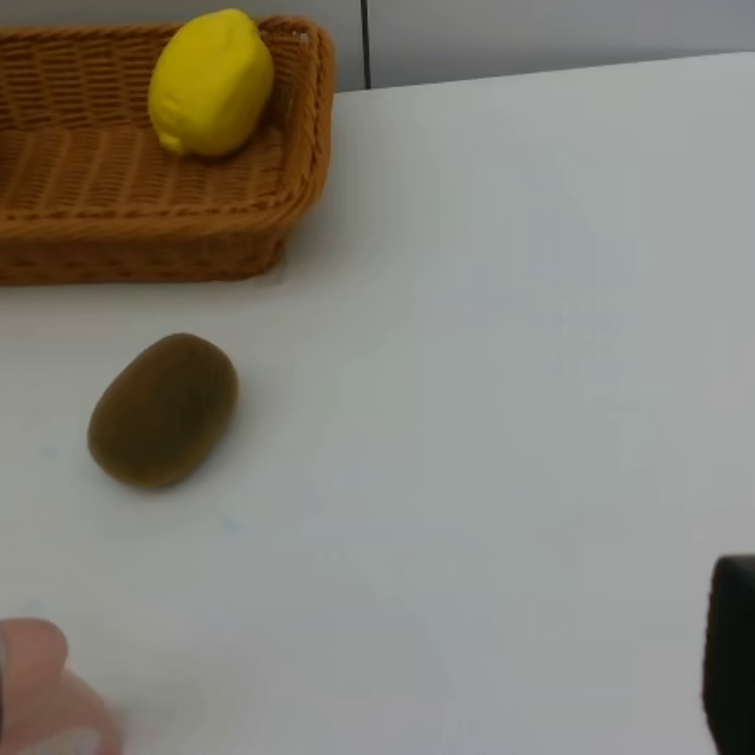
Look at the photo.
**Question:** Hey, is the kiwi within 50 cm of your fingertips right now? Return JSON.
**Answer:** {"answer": true}

